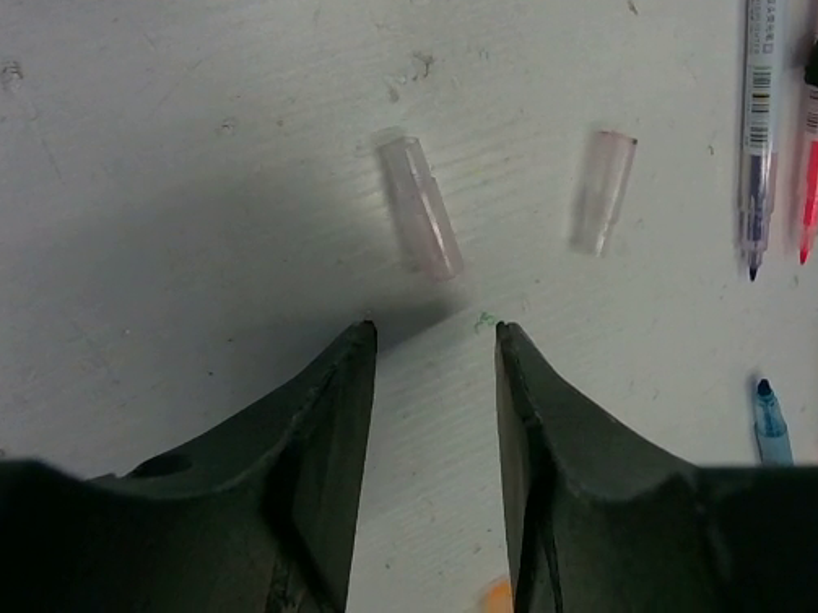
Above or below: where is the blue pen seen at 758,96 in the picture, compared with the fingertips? Above.
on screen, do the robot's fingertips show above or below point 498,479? Above.
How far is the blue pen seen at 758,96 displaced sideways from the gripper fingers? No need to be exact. Right 9 centimeters.
